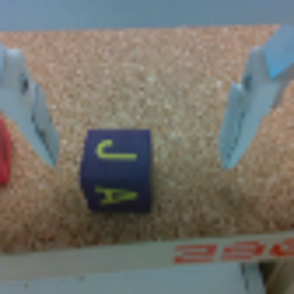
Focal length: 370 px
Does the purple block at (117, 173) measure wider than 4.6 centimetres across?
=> No
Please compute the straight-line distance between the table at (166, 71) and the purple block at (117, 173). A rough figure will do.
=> 13 centimetres
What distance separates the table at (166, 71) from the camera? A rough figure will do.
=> 28 centimetres
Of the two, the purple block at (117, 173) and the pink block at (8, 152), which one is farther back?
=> The pink block
